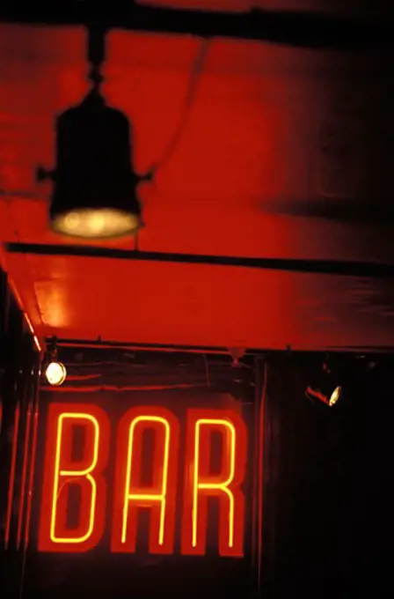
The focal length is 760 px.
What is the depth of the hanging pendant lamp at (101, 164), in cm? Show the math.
Endpoints: (93, 90), (93, 239)
Real size ≈ 38.5 cm
Size in pixels = 239 - 90 = 149 px
Distance from the camera = focal length × real size / size in pixels = 760 × 38.5 / 149 = 196.4 cm
